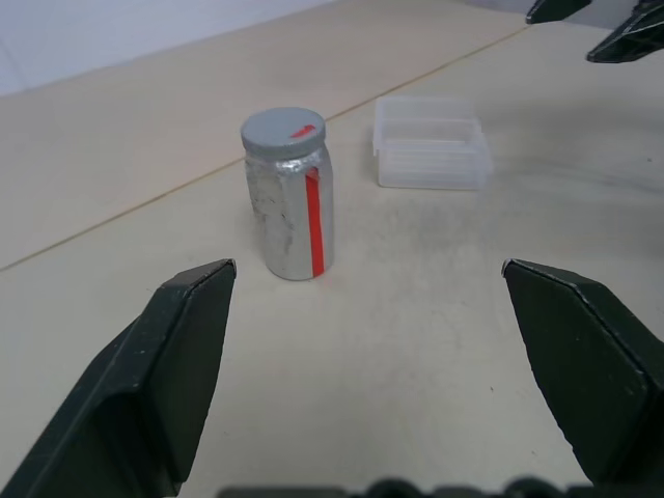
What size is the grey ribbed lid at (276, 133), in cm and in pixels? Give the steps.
True size ≈ 4.5 cm
Opposite edges: (241, 133), (325, 133)
Apparent size = 325 - 241 = 84 px
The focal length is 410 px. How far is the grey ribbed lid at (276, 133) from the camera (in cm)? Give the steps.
Distance = focal length * true size / apparent size = 410 * 4.5 / 84 = 22.0 cm
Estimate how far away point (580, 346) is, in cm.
7.3
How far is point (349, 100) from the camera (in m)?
0.46
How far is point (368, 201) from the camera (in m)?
0.33
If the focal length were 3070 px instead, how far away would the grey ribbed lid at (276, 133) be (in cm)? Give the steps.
Distance = focal length * true size / apparent size = 3070 * 4.5 / 84 = 164.5 cm
